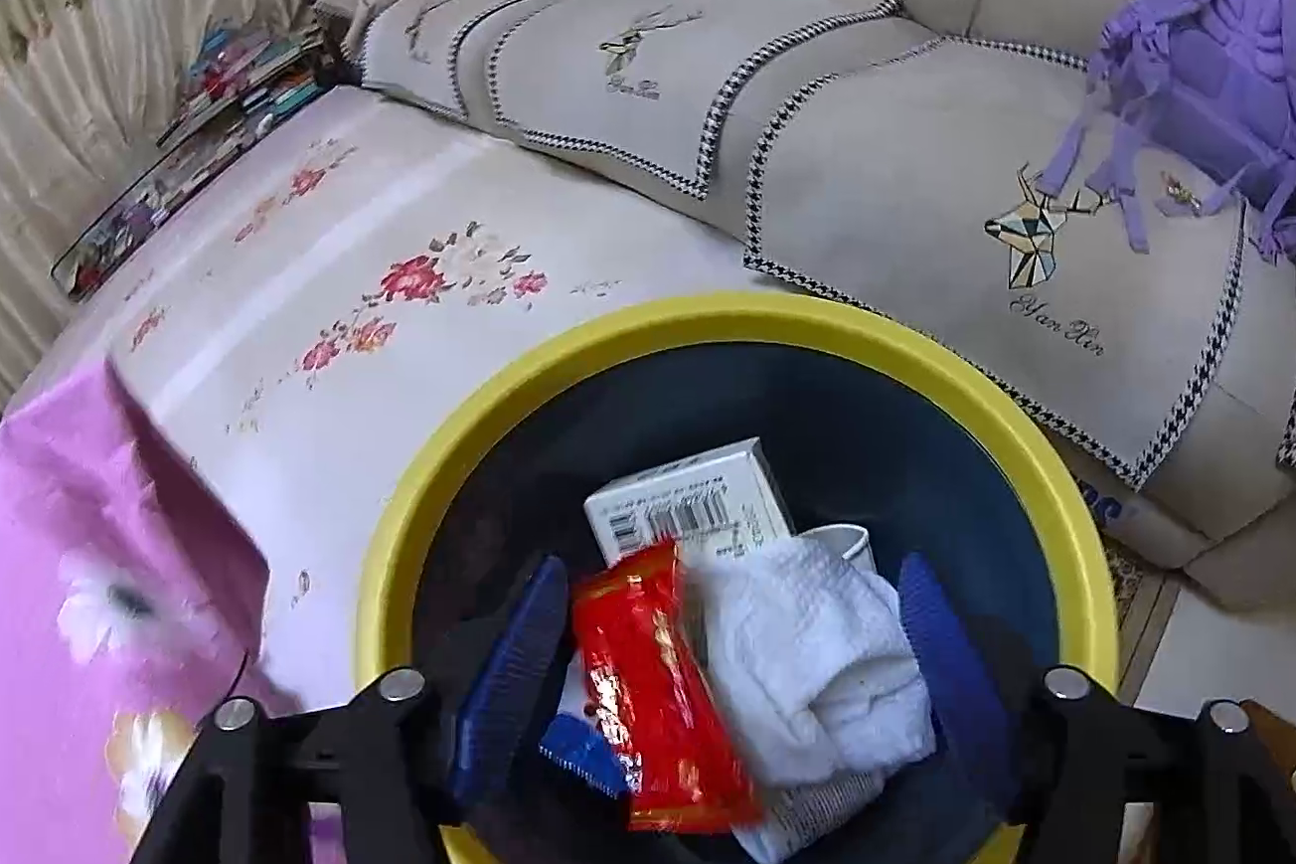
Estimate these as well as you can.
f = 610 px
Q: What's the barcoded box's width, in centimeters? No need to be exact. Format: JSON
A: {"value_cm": 4}
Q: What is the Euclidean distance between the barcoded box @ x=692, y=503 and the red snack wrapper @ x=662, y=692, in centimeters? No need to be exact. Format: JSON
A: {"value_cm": 7}
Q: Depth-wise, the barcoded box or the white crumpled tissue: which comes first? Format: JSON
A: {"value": "white crumpled tissue"}
